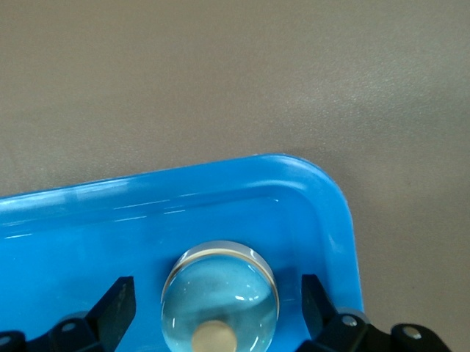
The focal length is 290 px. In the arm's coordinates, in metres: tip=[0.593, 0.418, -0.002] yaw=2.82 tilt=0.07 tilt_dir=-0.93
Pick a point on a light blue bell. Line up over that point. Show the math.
Light blue bell: at (220, 298)
Spot straight below the gripper: (217, 280)
Offset right in the picture ≈ 0.006 m
Offset up in the picture ≈ 0.007 m (as if seen from straight overhead; perspective puts the point's pixel below the landing spot)
Picture right, in the arm's axes = (cos(yaw), sin(yaw)) = (cos(2.82), sin(2.82)) = (-0.949, 0.316)
Picture up, in the arm's axes = (-sin(yaw), cos(yaw)) = (-0.316, -0.949)
Move = offset right × picture right + offset up × picture up = 0.006 × (-0.949, 0.316) + 0.007 × (-0.316, -0.949) = (-0.008, -0.005) m
Target = tip + move = (0.593, 0.418) + (-0.008, -0.005) = (0.585, 0.413) m
Length of the move = √((-0.008)² + (-0.005)²) = 0.009 m
Lined up before moving (within 0.02 m)? 0.009 < 0.02, so yes
